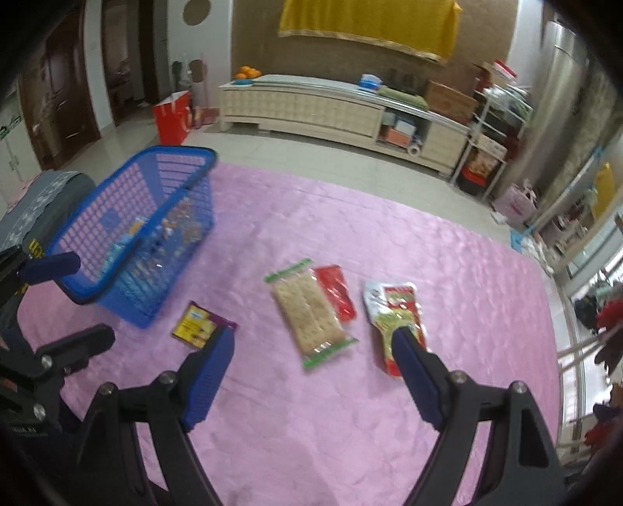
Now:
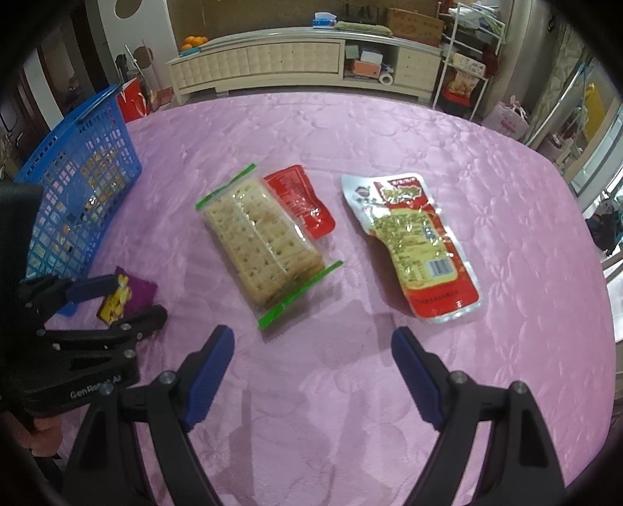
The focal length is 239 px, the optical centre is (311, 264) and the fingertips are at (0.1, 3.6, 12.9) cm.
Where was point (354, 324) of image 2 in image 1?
[356, 373]
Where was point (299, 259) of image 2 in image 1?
[333, 334]
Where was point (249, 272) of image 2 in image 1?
[302, 335]
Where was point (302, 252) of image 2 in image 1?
[336, 330]
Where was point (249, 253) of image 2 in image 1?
[304, 324]
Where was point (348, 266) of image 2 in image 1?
[358, 340]
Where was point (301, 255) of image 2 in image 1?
[334, 332]
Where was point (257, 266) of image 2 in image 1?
[308, 333]
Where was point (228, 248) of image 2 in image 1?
[290, 317]
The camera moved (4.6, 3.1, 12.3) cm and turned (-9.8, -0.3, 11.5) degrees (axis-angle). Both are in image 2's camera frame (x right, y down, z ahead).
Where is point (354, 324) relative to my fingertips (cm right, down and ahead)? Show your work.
In image 1: (356, 373)
Lens distortion: too large to triangulate
Estimated depth ≈ 15.5 cm
Right of the camera ≈ 2.9 cm
Down from the camera ≈ 4.0 cm
Offset = (right, down, depth) - fingertips = (2.9, 4.0, 15.5) - (0.1, 3.6, 12.9) = (2.8, 0.4, 2.6) cm
Would closing now pinch that exact spot? no
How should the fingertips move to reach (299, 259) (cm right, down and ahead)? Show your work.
In image 1: (333, 334)
Lens distortion: small
With the camera's turn undone = (333, 334) rotated by (9.8, 0.3, -11.5) degrees = (343, 286)
Shift in x = 343 - 299 = 44 px
Pixels from centre = 343 - 311 = 32 px
Depth = (focal length * move right - pixels from centre * move ahead) / shift = (239 * 4.6 - 32 * 12.3) / 44 = (1099.4 - 393.6) / 44 = 705.8 / 44 = 16.0 cm
Right of the camera = (x - centre x) * depth / focal length = (299 - 311) * 16.0 / 239 = -0.8 cm
Down from the camera = (y - centre y) * depth / focal length = (259 - 264) * 16.0 / 239 = -0.3 cm
Offset = (right, down, depth) - fingertips = (-0.8, -0.3, 16.0) - (0.1, 3.6, 12.9) = (-0.9, -3.9, 3.1) cm
Would closing now pinch that exact spot? no
